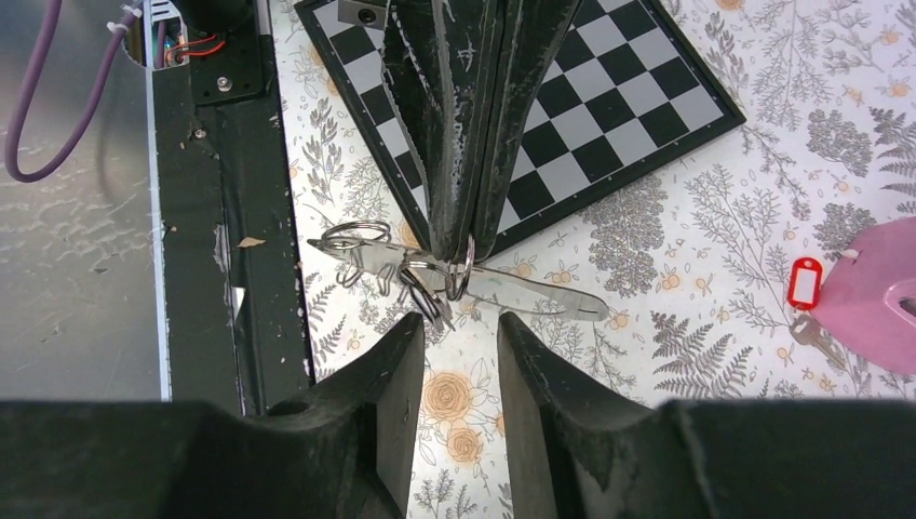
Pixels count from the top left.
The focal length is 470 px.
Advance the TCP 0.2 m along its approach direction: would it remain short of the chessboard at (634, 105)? Yes.
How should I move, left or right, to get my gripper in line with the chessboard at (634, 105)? My answer: right.
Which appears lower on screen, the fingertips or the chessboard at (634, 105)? The fingertips are lower in the 2D image.
